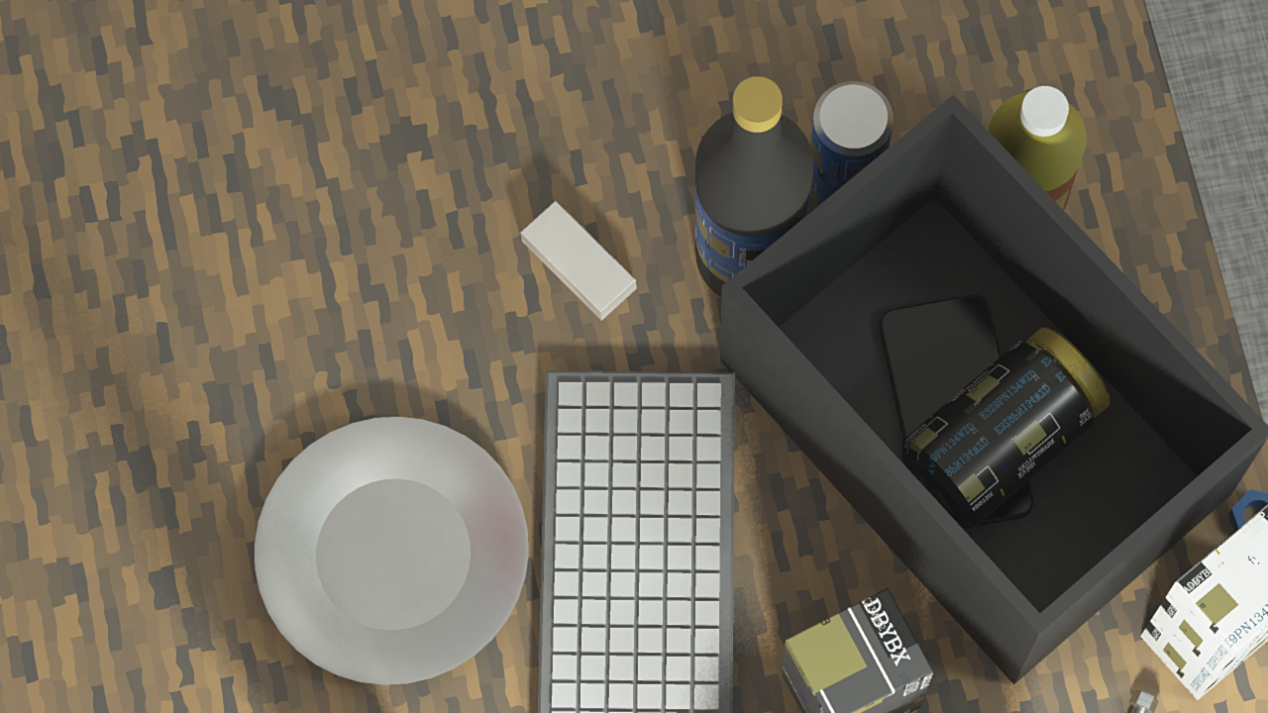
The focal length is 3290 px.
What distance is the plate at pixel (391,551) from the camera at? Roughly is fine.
2.2m
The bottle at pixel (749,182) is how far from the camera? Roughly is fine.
2.1m
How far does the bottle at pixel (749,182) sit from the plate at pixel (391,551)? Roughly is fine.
0.4m
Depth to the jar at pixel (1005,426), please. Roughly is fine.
2.2m
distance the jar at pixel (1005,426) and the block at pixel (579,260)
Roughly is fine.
0.3m
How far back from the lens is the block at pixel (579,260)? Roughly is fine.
2.3m
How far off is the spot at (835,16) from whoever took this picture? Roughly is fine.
2.3m
